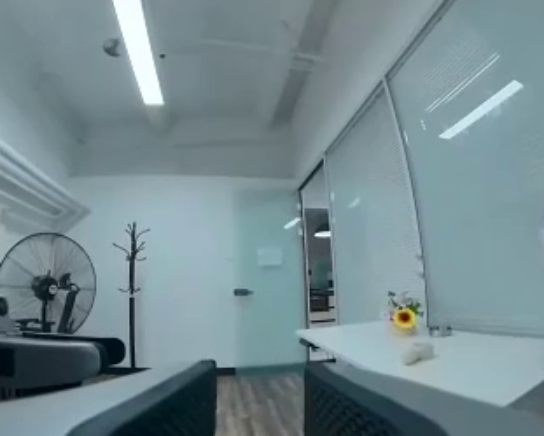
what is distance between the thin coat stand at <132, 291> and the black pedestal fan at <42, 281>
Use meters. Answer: 1.0 m
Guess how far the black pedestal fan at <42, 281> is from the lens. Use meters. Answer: 1.4 m
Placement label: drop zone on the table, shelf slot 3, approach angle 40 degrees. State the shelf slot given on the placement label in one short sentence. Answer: The shelf slot is 3.
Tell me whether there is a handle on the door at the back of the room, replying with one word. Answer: Yes
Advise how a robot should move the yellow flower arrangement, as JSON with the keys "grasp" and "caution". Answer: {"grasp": "Hold it low down at its base with a gentle grip and keep it upright", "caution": "Avoid squeezing the petals or leaves, and don't knock the small items beside it"}
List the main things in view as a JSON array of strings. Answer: ["large round fan", "black coat stand", "door with a dark handle", "glass partition panels", "white table", "yellow flower arrangement", "ceiling strip light", "wood-look floor"]
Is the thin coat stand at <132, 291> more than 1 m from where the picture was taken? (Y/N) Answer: Y
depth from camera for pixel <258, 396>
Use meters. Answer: 2.2 m
